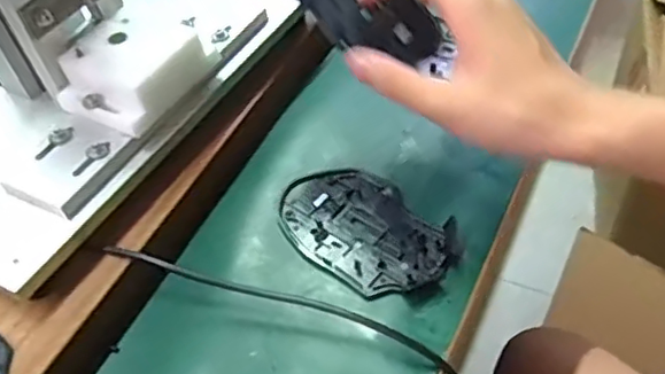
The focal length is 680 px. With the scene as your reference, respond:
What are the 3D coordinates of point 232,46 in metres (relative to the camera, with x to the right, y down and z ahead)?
(-0.067, -0.094, 0.471)

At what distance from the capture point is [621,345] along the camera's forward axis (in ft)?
2.76

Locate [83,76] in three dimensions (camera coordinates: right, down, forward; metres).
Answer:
(-0.147, -0.065, 0.419)

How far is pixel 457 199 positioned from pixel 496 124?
0.307 feet

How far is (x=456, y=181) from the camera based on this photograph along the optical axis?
0.45 m

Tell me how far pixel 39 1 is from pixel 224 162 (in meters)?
0.14

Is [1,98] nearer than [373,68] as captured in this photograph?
No

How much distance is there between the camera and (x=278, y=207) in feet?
1.47

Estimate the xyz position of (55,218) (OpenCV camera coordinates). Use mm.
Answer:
(-155, 18, 393)

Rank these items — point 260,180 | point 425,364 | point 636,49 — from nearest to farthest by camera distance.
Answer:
point 425,364, point 260,180, point 636,49

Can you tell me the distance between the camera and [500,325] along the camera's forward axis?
1253mm

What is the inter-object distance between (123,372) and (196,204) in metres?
0.11

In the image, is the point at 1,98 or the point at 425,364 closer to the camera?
the point at 425,364

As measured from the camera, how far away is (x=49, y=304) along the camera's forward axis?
38.3cm

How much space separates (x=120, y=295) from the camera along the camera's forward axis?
396 millimetres

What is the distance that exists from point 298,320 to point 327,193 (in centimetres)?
9.3

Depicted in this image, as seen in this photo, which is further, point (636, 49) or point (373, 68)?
point (636, 49)

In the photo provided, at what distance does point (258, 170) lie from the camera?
18.57 inches

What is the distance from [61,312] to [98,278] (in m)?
0.03

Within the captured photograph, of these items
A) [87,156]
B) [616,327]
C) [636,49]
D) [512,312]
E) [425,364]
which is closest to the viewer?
[425,364]

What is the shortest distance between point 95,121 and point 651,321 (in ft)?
2.38

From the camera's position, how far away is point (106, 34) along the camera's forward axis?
0.43 m

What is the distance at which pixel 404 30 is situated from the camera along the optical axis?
16.34 inches
